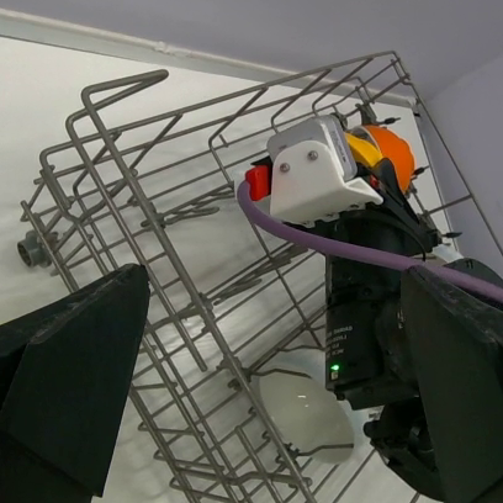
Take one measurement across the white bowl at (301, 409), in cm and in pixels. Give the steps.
Physical size ≈ 12.1 cm
Edges: (278, 353), (338, 464)
Size in pixels = √((338 - 278)² + (464 - 353)²) = 126 px
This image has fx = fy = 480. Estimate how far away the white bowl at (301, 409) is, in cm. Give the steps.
Distance from the camera = focal length × physical size / size in pixels = 480 × 12.1 / 126 = 46.1 cm
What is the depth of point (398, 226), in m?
0.319
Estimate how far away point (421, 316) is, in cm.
11.6
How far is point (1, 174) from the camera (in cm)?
45.4
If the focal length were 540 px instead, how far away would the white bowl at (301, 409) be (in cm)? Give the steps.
Distance from the camera = focal length × physical size / size in pixels = 540 × 12.1 / 126 = 51.9 cm
